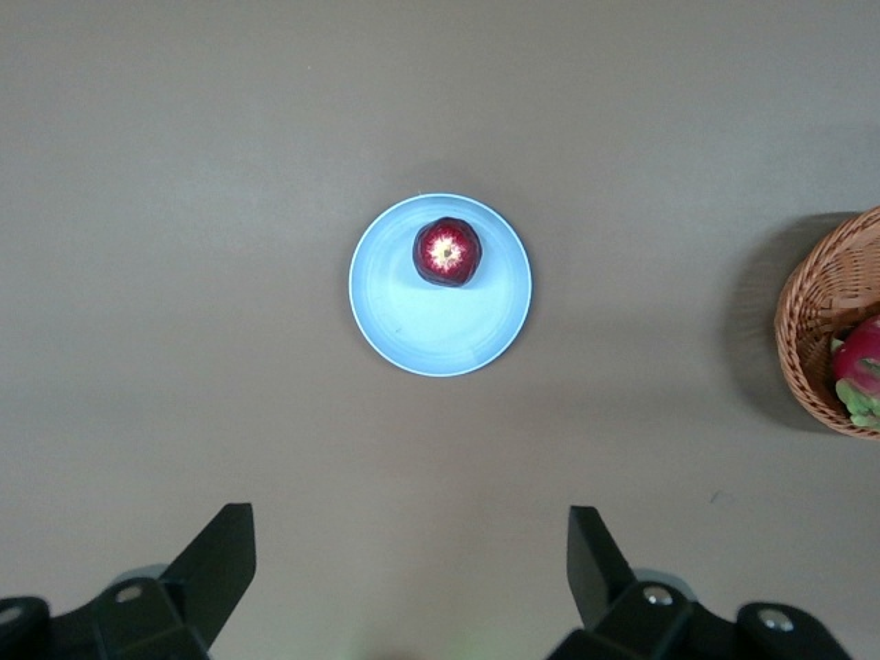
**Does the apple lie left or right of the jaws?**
right

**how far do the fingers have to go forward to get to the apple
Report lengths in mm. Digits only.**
362

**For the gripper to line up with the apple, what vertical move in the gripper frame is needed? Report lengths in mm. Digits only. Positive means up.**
113

